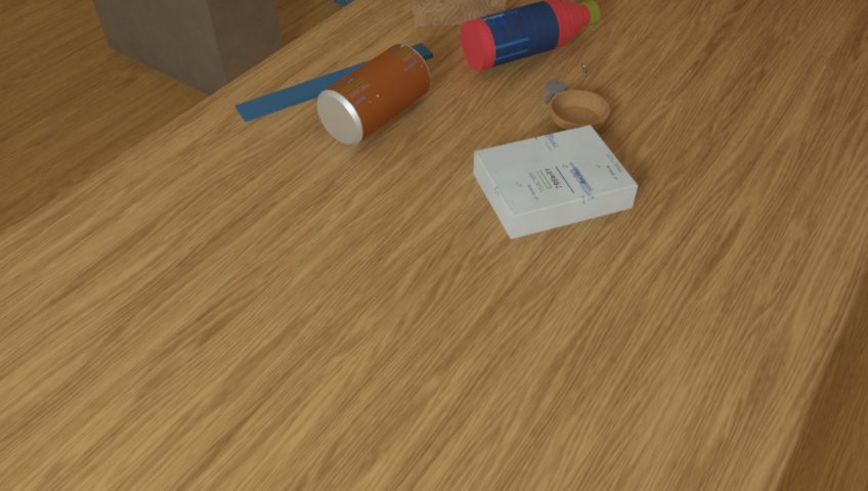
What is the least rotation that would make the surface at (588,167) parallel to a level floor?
0 degrees.
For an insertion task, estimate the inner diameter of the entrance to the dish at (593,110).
62 mm.
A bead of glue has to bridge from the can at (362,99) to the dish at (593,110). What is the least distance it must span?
136 mm.
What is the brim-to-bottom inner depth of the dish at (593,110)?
16 mm.
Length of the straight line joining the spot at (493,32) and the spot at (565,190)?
257 mm.
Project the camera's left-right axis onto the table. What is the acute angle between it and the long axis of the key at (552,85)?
63 degrees.
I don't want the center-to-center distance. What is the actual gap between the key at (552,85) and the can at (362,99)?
133 mm.
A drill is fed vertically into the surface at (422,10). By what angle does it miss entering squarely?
90 degrees.
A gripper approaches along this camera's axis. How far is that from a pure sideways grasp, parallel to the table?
47 degrees.
